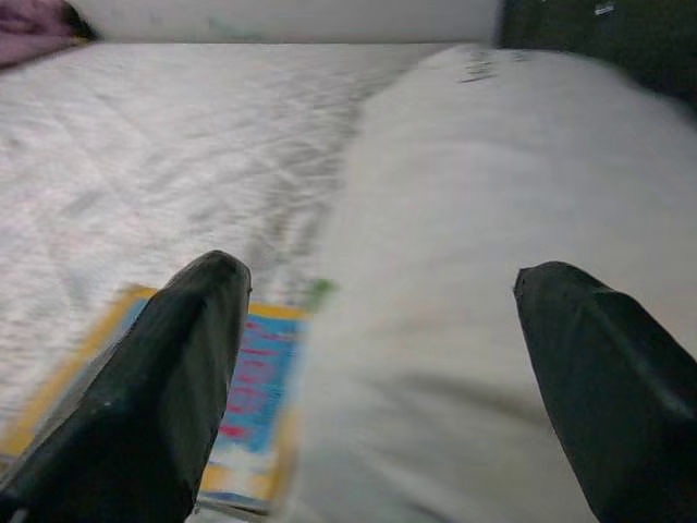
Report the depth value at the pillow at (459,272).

The depth is 224 millimetres.

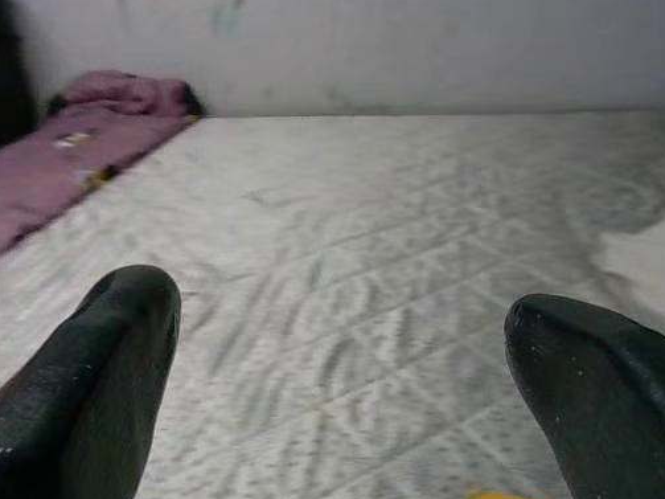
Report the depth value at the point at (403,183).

The depth is 1075 millimetres.

